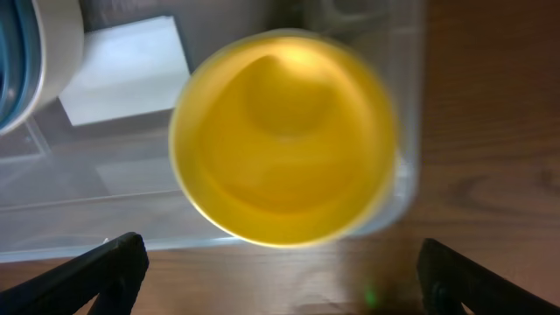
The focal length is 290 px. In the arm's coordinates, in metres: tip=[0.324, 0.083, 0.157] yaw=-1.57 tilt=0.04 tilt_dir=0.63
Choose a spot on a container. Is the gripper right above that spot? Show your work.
Container: pixel (90, 189)
Where the gripper would land: (278, 223)
Gap right in the image ≈ -0.201 m
Gap up in the image ≈ -0.076 m (as if seen from straight overhead; perspective puts the point's pixel above the landing spot)
Image right, in the arm's axes = (cos(yaw), sin(yaw)) = (cos(-1.57), sin(-1.57)) = (0.001, -1.000)
Image up, in the arm's axes = (-sin(yaw), cos(yaw)) = (1.000, 0.001)
Move = gap right × image right + gap up × image up = -0.201 × (0.001, -1.000) + (-0.076) × (1.000, 0.001) = (-0.076, 0.201) m
Goal = tip + move = (0.324, 0.083) + (-0.076, 0.201) = (0.248, 0.284) m
Length of the move = √((-0.076)² + 0.201²) = 0.215 m
Lined up (within 0.02 m)? 0.215 ≥ 0.02, so no
